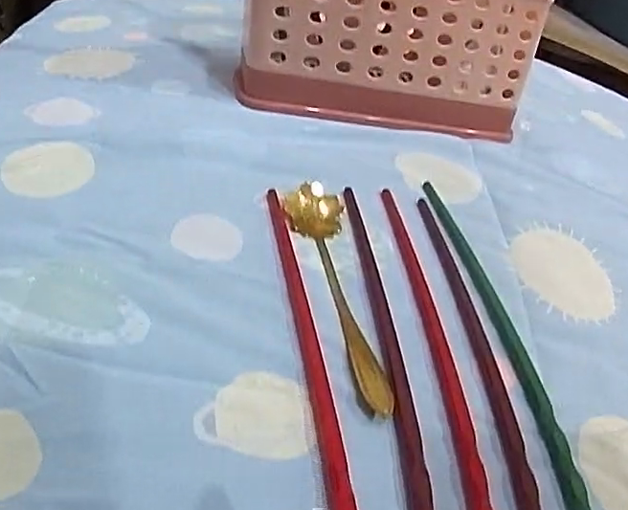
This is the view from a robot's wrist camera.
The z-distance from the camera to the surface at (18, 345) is 181 millimetres.
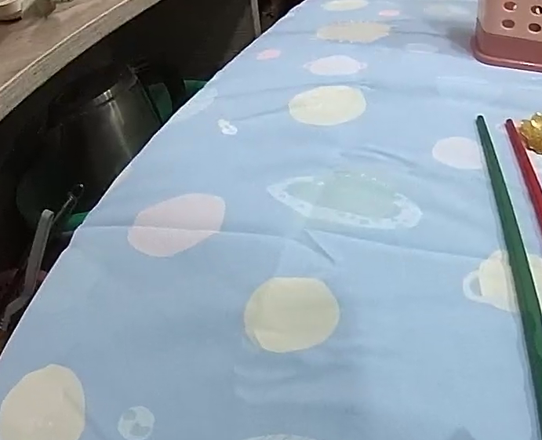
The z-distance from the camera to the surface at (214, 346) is 173 millimetres.
